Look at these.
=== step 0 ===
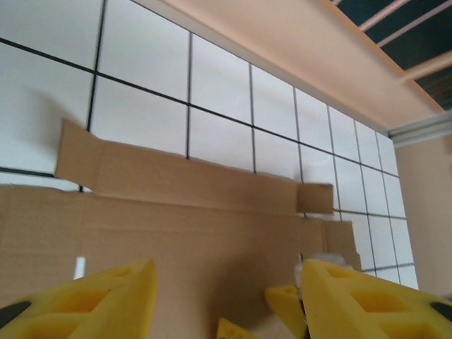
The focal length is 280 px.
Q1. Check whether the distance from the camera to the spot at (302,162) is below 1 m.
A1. Yep

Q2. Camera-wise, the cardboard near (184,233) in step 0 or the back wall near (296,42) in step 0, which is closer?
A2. The cardboard

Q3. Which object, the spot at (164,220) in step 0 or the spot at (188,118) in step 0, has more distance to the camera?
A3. The spot at (188,118) in step 0

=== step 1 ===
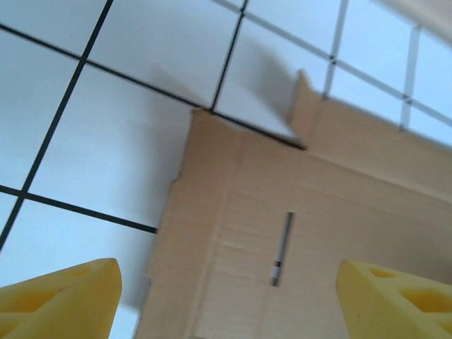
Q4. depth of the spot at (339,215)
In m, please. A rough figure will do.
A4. 0.25 m

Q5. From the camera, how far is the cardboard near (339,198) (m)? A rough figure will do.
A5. 0.25 m

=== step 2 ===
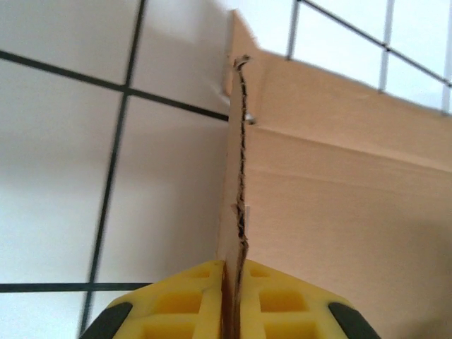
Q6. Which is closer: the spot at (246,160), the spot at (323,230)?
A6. The spot at (246,160)

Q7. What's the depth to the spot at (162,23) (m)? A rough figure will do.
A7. 0.15 m

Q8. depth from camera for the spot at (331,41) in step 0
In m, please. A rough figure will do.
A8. 0.41 m

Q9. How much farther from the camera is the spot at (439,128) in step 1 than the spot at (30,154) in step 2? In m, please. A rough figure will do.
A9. 0.18 m

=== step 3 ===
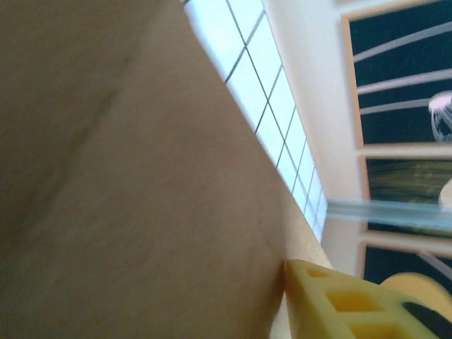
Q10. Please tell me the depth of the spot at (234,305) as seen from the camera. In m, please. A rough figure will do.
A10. 0.07 m

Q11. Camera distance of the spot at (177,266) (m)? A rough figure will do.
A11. 0.06 m

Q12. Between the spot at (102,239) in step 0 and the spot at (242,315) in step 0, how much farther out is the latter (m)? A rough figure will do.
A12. 0.07 m

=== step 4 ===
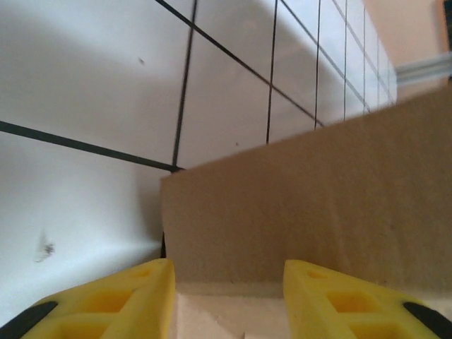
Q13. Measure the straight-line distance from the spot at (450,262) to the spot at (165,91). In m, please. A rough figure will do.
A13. 0.15 m

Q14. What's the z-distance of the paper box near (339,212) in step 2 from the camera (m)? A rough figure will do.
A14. 0.21 m

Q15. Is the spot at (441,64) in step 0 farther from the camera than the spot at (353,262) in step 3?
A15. Nope

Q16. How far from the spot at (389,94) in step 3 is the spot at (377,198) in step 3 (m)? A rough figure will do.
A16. 0.37 m

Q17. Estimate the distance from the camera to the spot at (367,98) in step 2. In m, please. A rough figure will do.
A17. 0.23 m

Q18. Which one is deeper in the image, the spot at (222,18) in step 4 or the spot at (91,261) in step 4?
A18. The spot at (222,18) in step 4

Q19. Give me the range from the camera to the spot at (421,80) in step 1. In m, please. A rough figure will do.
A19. 0.31 m

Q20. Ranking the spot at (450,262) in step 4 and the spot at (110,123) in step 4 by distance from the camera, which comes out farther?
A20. The spot at (110,123) in step 4

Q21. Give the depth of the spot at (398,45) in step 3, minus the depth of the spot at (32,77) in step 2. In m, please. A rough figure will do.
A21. 0.33 m

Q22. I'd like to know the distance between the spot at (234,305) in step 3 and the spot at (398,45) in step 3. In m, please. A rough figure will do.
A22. 0.53 m

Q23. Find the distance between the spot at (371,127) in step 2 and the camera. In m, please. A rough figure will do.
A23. 0.23 m

